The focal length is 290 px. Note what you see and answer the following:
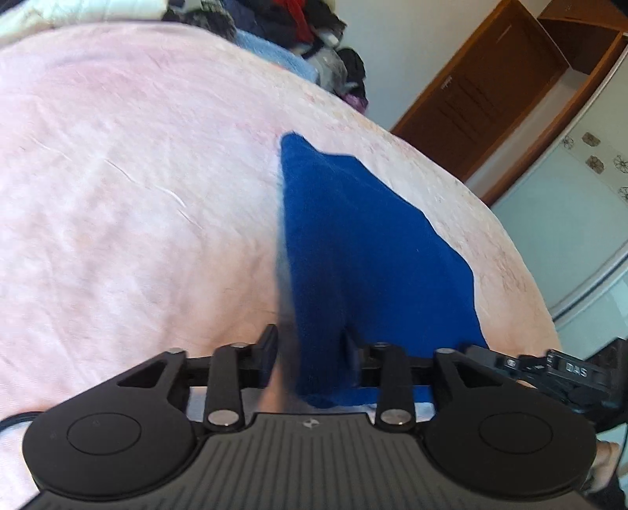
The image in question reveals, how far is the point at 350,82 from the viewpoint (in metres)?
1.654

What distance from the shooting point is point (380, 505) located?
0.035 meters

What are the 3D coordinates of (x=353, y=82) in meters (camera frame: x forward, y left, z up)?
(1.666, -0.277, 1.162)

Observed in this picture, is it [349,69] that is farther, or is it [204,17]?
[349,69]

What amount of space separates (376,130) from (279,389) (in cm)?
59.4

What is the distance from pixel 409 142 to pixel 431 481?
7.950 feet

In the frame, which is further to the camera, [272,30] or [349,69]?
[349,69]

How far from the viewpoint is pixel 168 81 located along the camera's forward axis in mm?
267

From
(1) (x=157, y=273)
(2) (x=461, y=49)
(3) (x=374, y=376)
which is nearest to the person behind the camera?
(3) (x=374, y=376)

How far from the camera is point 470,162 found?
85.41 inches

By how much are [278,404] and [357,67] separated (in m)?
2.077

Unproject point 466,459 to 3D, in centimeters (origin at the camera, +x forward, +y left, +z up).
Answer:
(4.1, -3.0, -3.9)

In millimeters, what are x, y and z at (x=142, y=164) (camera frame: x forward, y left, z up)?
(179, 121, 68)

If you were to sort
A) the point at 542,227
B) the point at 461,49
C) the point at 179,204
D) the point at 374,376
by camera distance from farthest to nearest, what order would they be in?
the point at 461,49 > the point at 542,227 > the point at 179,204 > the point at 374,376

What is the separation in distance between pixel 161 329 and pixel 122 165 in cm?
12.3

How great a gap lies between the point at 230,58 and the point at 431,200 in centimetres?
44.3

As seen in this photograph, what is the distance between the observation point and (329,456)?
0.048 m

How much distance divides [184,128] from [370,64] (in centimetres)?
207.8

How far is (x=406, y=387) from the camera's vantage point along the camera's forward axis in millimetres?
72

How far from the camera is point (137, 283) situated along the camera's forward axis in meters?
0.132

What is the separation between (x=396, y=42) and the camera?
1.619m

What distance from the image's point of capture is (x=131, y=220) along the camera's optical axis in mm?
150

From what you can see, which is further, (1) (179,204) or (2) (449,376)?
(1) (179,204)
